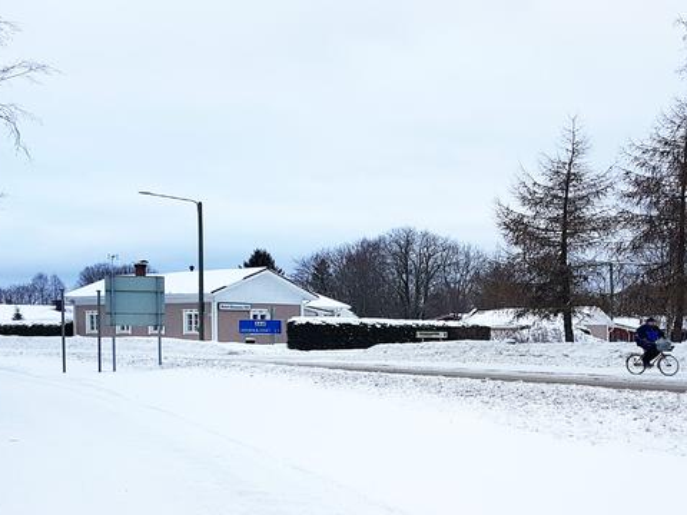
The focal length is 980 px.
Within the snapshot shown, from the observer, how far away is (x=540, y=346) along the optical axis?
28599 mm

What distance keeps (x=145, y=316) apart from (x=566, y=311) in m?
16.8

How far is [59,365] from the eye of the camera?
85.3 ft

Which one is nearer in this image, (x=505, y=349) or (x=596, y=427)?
(x=596, y=427)

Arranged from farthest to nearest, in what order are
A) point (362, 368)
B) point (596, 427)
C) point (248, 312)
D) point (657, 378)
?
point (248, 312), point (362, 368), point (657, 378), point (596, 427)

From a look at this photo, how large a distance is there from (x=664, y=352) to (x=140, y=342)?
2643 centimetres

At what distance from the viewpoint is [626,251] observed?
107ft

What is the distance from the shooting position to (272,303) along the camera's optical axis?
55194 mm

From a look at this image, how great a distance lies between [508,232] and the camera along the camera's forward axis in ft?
114

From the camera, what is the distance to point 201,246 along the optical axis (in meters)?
40.5

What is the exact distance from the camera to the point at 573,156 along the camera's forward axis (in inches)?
1359

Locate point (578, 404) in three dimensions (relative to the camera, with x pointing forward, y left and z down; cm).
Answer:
(1396, -337, 210)

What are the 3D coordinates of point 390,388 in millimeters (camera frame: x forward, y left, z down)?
(17248, -826, 2315)

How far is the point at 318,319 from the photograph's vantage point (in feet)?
135

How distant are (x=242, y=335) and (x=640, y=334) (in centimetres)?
3359

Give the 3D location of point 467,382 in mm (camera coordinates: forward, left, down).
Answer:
(18387, -2337, 2361)

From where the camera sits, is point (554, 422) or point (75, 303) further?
point (75, 303)

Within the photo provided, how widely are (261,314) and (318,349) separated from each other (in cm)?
1473

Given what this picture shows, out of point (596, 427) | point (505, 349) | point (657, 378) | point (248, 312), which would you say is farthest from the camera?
point (248, 312)

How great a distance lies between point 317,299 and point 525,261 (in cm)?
2549

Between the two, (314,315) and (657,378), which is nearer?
(657,378)

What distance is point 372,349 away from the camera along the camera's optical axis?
114 feet

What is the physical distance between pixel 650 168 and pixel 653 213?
1526 mm
